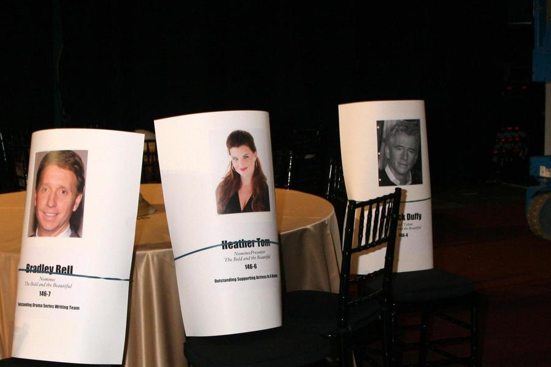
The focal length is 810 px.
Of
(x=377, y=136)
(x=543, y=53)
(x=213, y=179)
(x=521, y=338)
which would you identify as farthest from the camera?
(x=543, y=53)

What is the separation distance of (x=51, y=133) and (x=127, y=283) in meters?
0.45

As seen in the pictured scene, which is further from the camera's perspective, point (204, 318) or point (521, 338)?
point (521, 338)

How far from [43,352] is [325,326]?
36.5 inches

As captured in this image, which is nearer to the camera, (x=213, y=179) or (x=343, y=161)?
(x=213, y=179)

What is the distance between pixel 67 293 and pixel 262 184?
1.97 ft

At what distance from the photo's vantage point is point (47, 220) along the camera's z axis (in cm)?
214

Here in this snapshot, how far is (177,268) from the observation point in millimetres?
2248

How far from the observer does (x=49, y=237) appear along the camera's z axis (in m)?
2.13

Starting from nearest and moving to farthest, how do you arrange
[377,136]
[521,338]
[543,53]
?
1. [377,136]
2. [521,338]
3. [543,53]

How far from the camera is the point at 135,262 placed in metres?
2.50

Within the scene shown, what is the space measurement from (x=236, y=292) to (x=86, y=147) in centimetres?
56

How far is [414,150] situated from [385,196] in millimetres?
369

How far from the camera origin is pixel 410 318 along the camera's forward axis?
429cm

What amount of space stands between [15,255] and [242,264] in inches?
32.0

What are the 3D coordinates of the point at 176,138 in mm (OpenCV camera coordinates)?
(-268, -123, 2181)

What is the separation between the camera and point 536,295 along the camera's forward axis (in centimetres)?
474

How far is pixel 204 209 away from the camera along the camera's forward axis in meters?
2.17

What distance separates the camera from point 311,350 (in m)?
2.34

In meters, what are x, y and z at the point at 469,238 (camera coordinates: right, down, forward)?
(1.48, 0.43, 6.24)

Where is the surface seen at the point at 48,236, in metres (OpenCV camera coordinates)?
(-0.61, 0.14, 2.14)

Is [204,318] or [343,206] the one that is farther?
[343,206]

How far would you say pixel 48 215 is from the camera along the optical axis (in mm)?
2139
